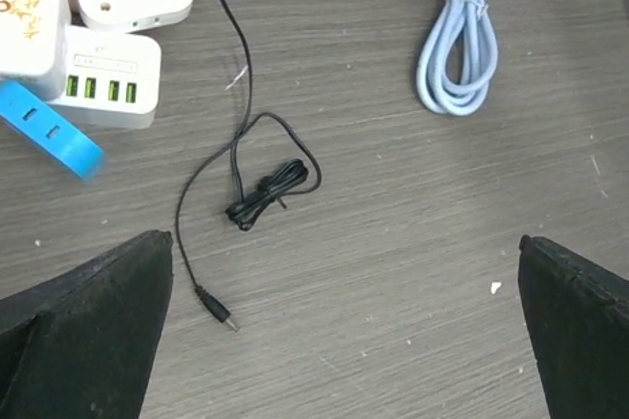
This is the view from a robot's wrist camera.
Teleop check — nudging the hand 0.3 m forward, would it still be short of the white power strip at (111, 60)?
[A] Yes
[B] No
B
Left/right offset of the white power strip at (111, 60) with respect to the end effector?
[A] 0.14 m to the left
[B] 0.14 m to the right
A
